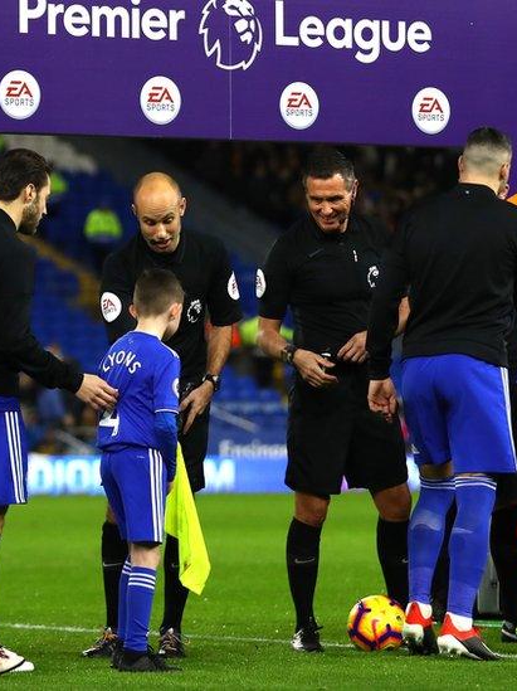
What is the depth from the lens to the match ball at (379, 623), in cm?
1593.0
